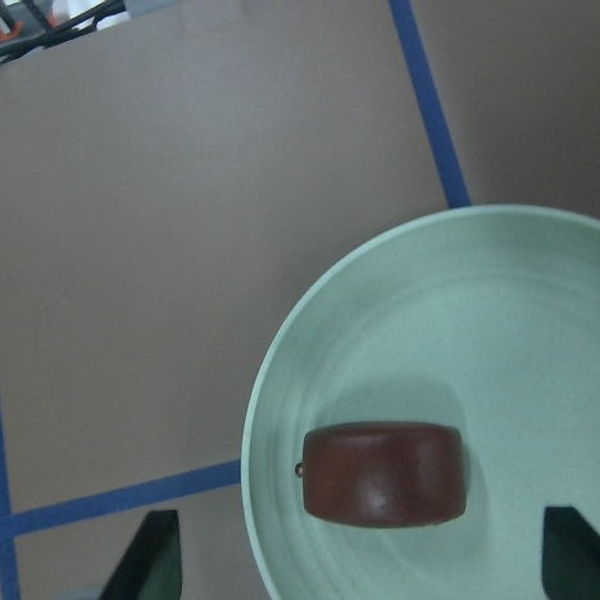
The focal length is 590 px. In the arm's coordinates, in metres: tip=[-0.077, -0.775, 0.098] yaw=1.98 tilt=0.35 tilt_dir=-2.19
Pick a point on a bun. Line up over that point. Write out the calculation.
Bun: at (385, 475)
Going straight down, the gripper lands at: (374, 499)
Error right in the image ≈ 0.004 m
Error up in the image ≈ 0.008 m
Image right, in the arm's axes = (cos(yaw), sin(yaw)) = (cos(1.98), sin(1.98)) = (-0.398, 0.917)
Image up, in the arm's axes = (-sin(yaw), cos(yaw)) = (-0.917, -0.398)
Move = error right × image right + error up × image up = 0.004 × (-0.398, 0.917) + 0.008 × (-0.917, -0.398) = (-0.009, 0.000) m
New position = tip + move = (-0.077, -0.775) + (-0.009, 0.000) = (-0.086, -0.775) m
Length of the move = √((-0.009)² + 0.000²) = 0.009 m
Lined up to begin with (within 0.02 m)? 0.009 < 0.02, so yes
